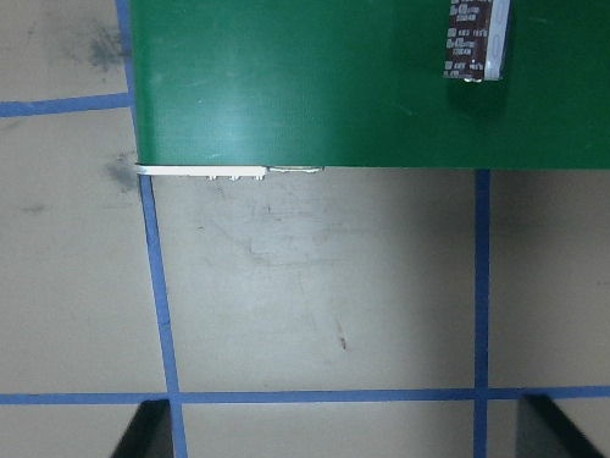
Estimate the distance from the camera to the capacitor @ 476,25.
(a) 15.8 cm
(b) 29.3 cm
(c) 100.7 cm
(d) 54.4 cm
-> b
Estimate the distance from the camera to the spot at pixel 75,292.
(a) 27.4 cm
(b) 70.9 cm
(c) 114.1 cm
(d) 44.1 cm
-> d
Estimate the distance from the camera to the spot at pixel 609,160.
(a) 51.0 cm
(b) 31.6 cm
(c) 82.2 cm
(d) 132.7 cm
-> b
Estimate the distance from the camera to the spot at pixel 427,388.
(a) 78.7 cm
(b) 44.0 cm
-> b
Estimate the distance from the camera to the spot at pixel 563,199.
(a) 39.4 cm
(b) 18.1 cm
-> a
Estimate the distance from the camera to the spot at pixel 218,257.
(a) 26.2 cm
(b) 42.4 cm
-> b
